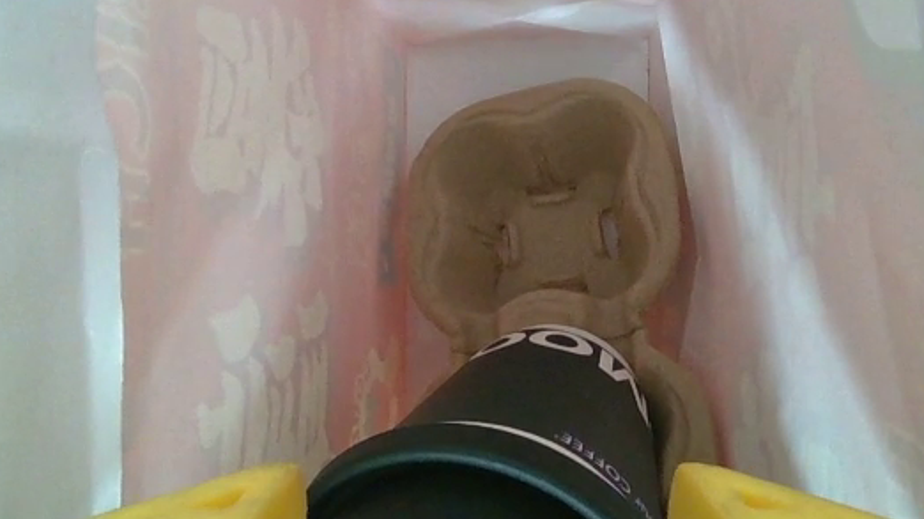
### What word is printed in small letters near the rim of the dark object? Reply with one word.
Coffee

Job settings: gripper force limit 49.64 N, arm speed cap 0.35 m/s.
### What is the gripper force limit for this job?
49.64 N

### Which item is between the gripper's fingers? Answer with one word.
Cup

### What depth does the camera see the brown cardboard cup carrier @ (x=542, y=199) at? Give it in mm. Just the number.
282

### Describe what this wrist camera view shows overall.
A dark cup with white lettering sits between two yellow gripper fingers at the bottom of the view. Behind it is a brown molded drink carrier inside what looks like an open bag with pink and white sides. Pale shapes show on the pink sides.

